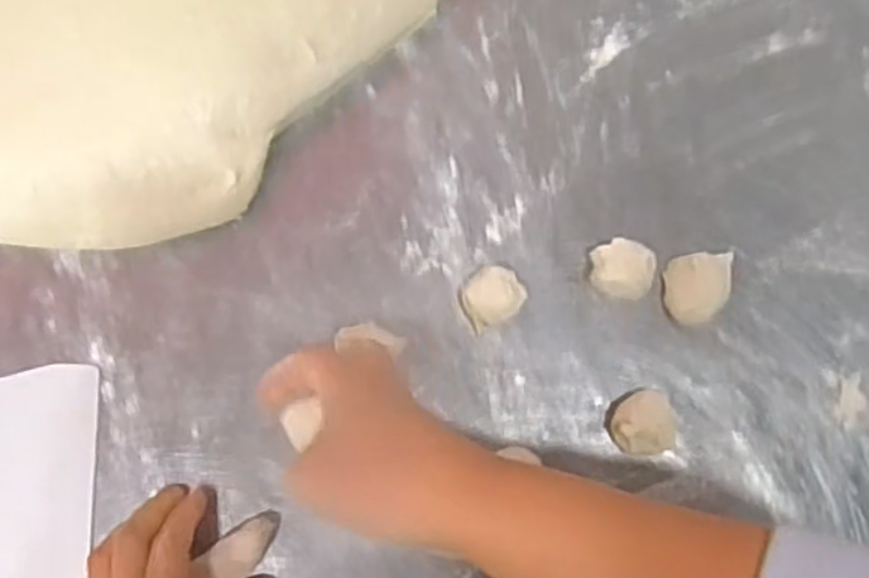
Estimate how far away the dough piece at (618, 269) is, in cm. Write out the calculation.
Edge pixels: (586, 269), (658, 269)
Real size: about 4.0 cm
Apparent size = 658 - 586 = 72 px
Focal length: about 870 px
Distance = focal length * real size / apparent size = 870 * 4.0 / 72 = 48.3 cm
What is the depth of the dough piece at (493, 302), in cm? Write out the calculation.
Edge pixels: (459, 298), (527, 298)
Real size: about 3.8 cm
Apparent size = 527 - 459 = 68 px
Distance = focal length * real size / apparent size = 870 * 3.8 / 68 = 48.6 cm
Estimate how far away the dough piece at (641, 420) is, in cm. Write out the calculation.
Edge pixels: (604, 426), (677, 426)
Real size: about 4.0 cm
Apparent size = 677 - 604 = 73 px
Distance = focal length * real size / apparent size = 870 * 4.0 / 73 = 47.7 cm
